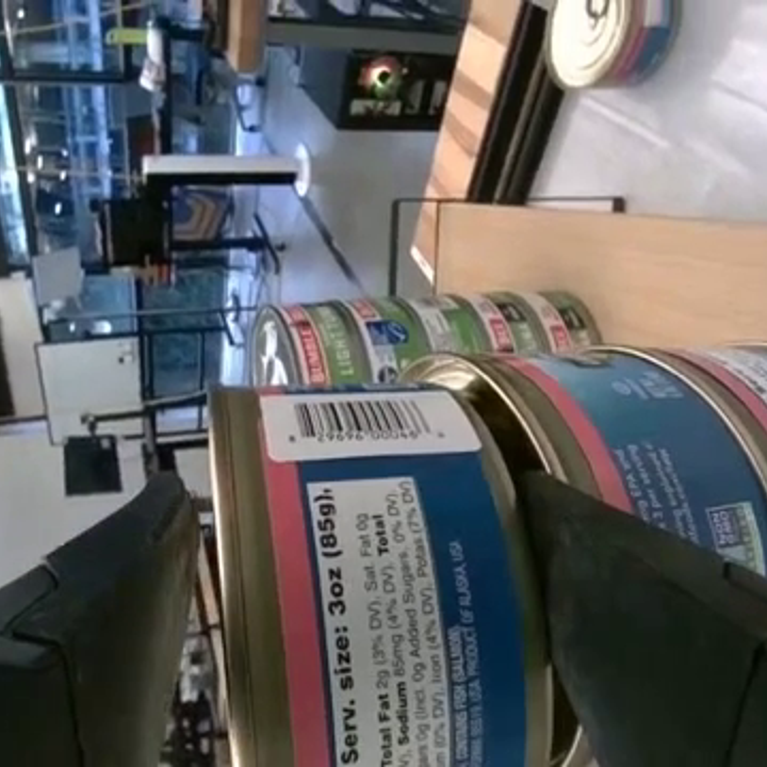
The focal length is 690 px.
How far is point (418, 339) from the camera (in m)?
0.297
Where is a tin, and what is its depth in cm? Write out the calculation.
Pixel: (386, 661)
Opposite edges: (223, 582), (534, 574)
Size in pixels = √((534 − 223)² + (582 − 574)²) = 311 px
Actual size ≈ 4.2 cm
Depth = focal length × actual size / size in pixels = 690 × 4.2 / 311 = 9.3 cm
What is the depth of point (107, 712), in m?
0.068
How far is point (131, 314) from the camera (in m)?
4.665
